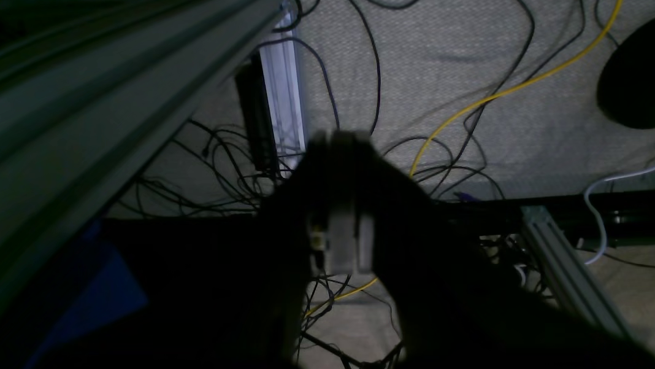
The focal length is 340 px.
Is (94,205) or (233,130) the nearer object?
(94,205)

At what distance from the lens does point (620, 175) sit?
68.0 centimetres

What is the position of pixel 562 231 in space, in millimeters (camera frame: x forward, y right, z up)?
(702, 513, -103)

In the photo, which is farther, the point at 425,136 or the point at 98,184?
the point at 425,136

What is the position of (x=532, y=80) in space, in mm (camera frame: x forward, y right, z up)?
(534, 344, 175)

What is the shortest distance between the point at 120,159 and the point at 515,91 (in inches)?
25.23

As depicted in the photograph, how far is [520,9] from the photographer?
0.51 metres

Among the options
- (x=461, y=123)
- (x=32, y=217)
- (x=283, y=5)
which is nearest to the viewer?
(x=32, y=217)

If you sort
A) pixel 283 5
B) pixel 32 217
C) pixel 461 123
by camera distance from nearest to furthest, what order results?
pixel 32 217, pixel 283 5, pixel 461 123

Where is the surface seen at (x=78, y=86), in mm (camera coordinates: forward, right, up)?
(149, -106, 42)

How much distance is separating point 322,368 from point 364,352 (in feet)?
0.55

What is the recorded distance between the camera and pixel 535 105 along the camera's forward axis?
0.61 meters

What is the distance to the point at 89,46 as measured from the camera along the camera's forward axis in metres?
0.16

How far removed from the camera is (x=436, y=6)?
0.52 metres

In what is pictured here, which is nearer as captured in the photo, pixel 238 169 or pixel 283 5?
pixel 283 5

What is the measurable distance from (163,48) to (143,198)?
2.221 ft

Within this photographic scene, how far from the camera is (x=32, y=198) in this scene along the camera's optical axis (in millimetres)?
129

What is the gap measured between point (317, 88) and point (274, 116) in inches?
3.85

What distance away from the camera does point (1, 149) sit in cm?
12.1

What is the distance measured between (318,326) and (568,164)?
0.83m

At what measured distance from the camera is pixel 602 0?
495mm

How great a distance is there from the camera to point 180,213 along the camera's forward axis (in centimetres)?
81.5

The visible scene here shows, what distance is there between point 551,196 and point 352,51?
22.03 inches
